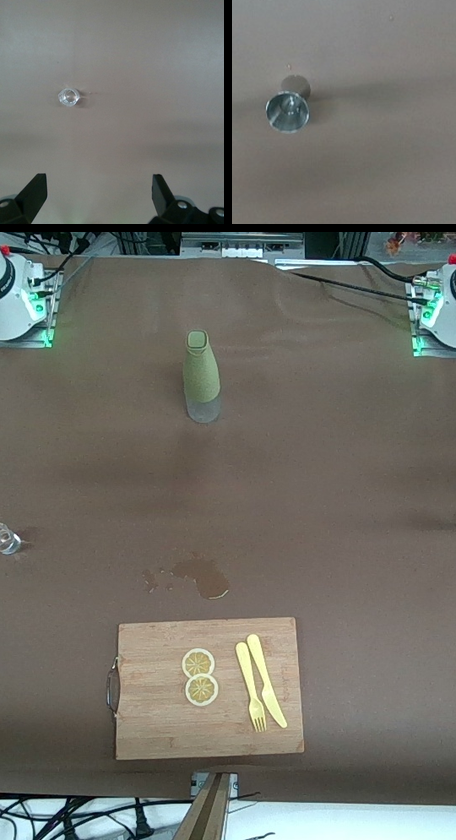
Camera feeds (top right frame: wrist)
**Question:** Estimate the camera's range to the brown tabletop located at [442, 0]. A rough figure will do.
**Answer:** 56 cm

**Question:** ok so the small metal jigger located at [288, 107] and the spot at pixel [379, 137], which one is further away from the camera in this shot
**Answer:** the spot at pixel [379, 137]

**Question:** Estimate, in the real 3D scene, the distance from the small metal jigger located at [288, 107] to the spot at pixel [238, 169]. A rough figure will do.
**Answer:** 18 cm

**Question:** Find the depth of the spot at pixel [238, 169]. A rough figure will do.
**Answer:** 62 cm

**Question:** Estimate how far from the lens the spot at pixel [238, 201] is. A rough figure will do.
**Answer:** 63 cm

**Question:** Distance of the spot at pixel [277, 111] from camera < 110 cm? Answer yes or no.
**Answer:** yes

